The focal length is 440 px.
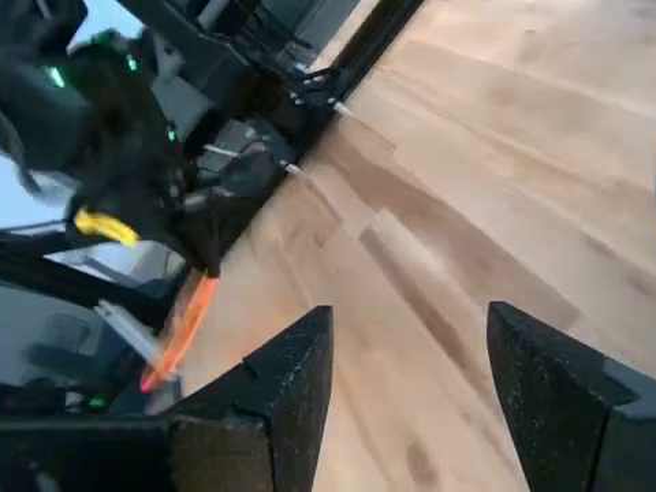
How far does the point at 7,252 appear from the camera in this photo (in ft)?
1.938

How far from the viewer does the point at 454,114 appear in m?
0.441

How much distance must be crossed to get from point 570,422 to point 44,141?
1.077ft

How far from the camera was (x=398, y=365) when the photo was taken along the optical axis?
14.13 inches

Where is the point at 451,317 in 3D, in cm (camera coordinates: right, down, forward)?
(9.8, 5.6, 34.0)

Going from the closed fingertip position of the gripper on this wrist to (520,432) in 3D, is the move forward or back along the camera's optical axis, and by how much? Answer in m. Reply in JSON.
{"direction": "back", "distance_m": 0.024}

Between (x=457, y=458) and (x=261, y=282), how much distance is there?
34.9cm

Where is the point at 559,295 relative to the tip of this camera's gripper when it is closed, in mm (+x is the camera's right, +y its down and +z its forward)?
(135, 15, 176)

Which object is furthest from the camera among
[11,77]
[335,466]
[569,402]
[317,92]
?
[317,92]

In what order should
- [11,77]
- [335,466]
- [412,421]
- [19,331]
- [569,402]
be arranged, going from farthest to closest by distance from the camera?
1. [19,331]
2. [335,466]
3. [412,421]
4. [11,77]
5. [569,402]

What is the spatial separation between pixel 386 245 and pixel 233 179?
15.6cm

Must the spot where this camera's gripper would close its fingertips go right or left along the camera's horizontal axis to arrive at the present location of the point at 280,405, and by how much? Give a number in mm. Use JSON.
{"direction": "left", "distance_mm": 28}

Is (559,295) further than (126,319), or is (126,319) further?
(126,319)

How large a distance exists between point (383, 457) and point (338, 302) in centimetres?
15.9

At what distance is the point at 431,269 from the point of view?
376 mm

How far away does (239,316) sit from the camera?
0.579 m

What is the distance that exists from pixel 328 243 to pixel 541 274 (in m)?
0.255

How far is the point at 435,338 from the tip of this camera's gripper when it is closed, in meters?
0.250

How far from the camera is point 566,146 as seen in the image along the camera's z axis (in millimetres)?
328

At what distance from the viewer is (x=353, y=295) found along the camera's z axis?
43.6cm

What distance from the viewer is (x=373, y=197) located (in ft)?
1.574

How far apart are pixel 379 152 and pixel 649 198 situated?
11.66 inches

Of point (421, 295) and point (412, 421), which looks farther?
point (421, 295)

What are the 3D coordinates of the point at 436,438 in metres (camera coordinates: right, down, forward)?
(0.077, 0.136, 0.305)

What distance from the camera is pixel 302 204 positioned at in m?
0.585

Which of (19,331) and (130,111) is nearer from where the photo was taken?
(130,111)

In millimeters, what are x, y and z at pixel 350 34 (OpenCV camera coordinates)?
(37, -330, 690)
